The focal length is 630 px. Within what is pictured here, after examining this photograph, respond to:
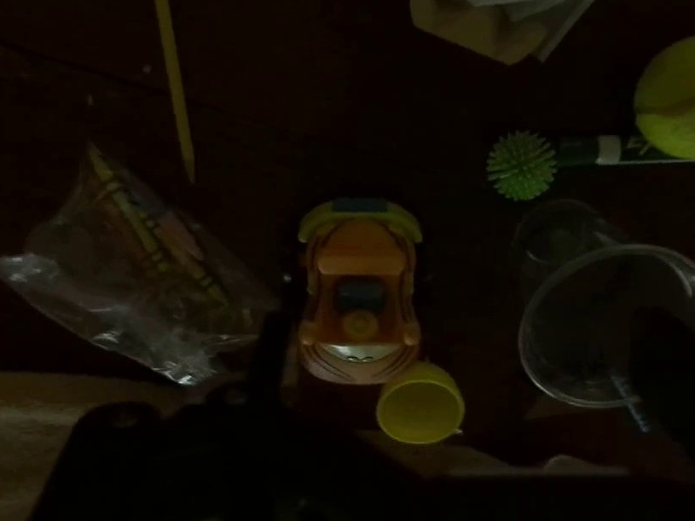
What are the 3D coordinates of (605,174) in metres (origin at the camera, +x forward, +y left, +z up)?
(0.378, -0.157, 0.052)

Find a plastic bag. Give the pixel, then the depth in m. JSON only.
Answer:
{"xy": [131, 269], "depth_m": 0.395}

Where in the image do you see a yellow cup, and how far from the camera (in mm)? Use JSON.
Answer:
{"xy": [422, 406], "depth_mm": 431}

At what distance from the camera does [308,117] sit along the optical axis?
364 millimetres

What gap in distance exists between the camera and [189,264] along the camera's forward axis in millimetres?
404

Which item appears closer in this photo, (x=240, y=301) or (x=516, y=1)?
(x=516, y=1)

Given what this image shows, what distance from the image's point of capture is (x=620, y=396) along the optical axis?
32.1 cm

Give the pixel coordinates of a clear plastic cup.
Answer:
[617,324]

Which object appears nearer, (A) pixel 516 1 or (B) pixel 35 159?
(A) pixel 516 1

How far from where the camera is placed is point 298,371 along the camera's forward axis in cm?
45.2

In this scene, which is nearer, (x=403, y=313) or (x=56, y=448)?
(x=403, y=313)

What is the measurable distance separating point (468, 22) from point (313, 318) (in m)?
0.183

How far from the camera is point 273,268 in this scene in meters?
0.411

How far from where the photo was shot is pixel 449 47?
34.5 cm

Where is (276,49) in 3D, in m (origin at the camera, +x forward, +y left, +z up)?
(0.346, 0.039, 0.118)

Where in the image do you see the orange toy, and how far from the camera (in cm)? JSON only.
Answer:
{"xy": [359, 278], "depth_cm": 35.3}

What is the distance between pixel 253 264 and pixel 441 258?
4.83 inches

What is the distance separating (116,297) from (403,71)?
21.9 centimetres

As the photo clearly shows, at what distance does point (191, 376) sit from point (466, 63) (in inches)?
9.91

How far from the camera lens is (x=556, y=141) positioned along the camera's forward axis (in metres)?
0.363

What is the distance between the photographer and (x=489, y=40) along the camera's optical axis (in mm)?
328
